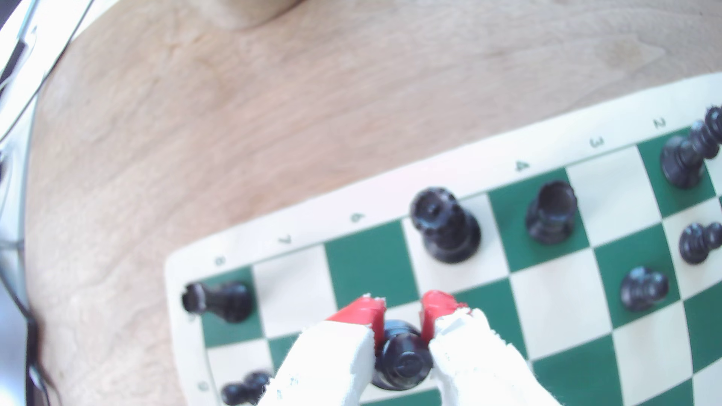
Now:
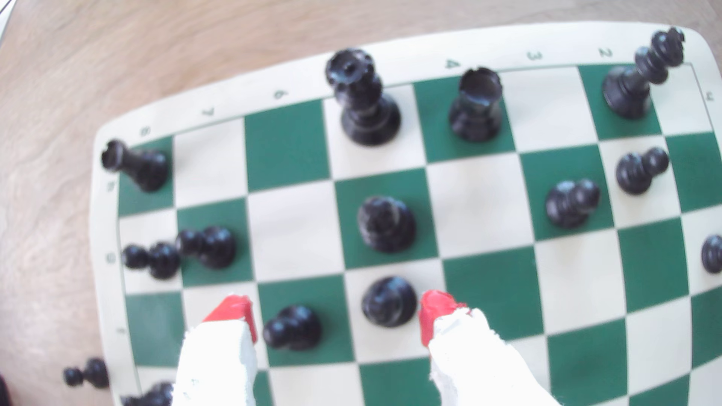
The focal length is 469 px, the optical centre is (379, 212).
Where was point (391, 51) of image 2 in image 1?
[461, 160]
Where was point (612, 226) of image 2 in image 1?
[678, 299]
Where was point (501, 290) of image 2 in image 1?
[586, 377]
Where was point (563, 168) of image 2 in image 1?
[633, 253]
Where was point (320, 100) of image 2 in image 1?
[400, 221]
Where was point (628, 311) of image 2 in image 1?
[694, 372]
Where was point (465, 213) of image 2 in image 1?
[549, 314]
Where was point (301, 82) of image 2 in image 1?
[376, 203]
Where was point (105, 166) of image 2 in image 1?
[187, 308]
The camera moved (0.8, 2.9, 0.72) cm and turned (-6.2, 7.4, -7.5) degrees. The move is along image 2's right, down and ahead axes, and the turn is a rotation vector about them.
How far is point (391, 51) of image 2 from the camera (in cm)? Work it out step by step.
Same point in image 1: (461, 160)
Lens distortion: too large to triangulate
Depth by eye ≈ 19.1 cm
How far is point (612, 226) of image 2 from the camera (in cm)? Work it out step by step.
Same point in image 1: (678, 299)
Lens distortion: too large to triangulate
Depth by eye ≈ 16.8 cm
